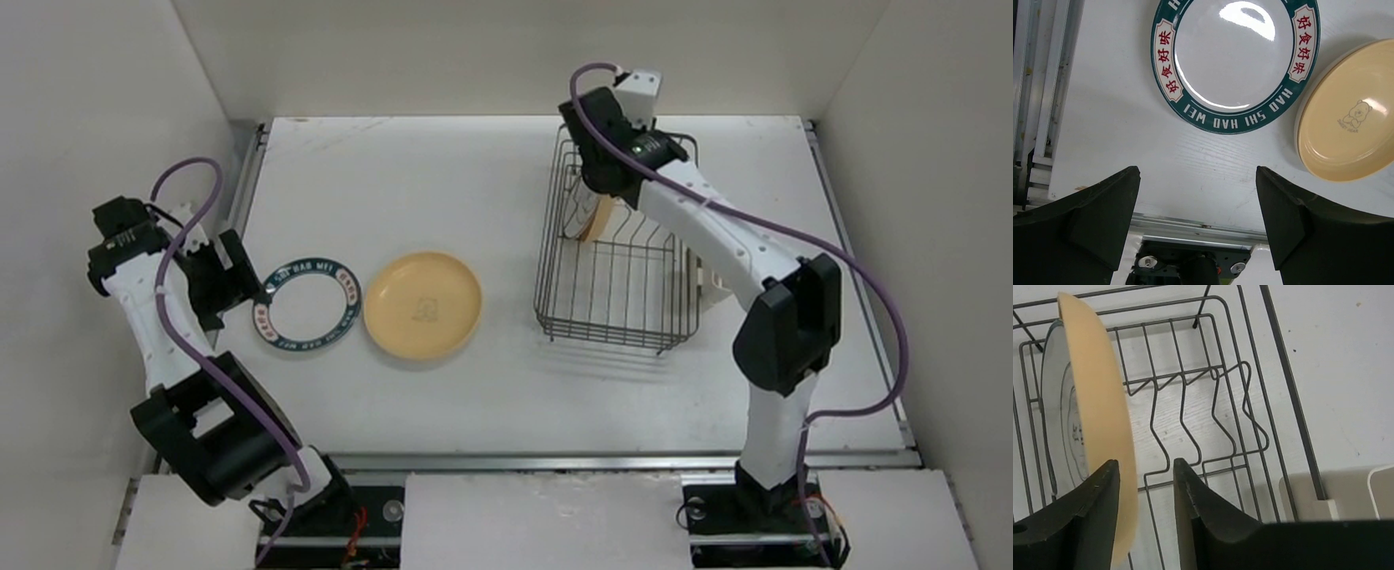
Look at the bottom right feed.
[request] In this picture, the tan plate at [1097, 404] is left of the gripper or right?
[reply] left
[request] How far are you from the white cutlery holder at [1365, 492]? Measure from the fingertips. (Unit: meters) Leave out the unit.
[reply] 0.159
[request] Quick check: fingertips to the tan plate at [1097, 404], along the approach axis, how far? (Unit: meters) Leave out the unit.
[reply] 0.020
